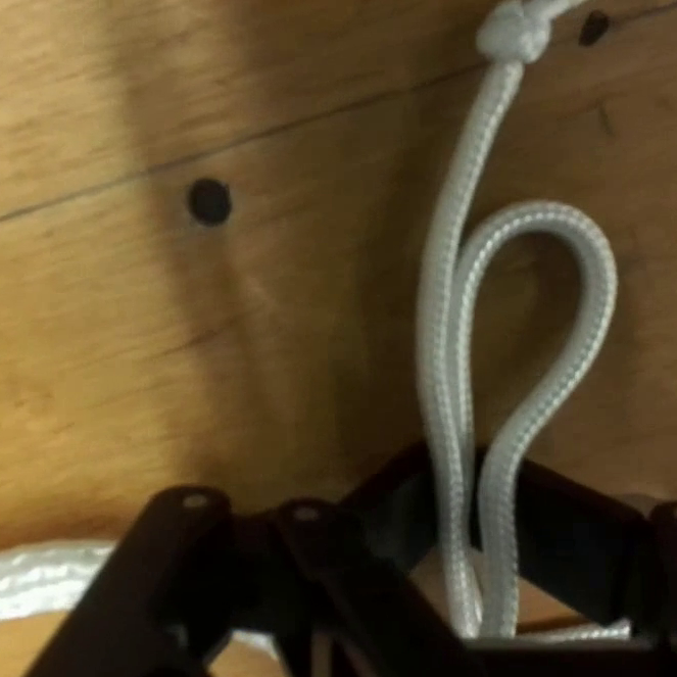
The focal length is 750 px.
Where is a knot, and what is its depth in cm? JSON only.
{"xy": [513, 37], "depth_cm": 13.2}
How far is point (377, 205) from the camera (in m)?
0.146
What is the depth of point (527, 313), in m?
0.153
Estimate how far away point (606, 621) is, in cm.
9.9
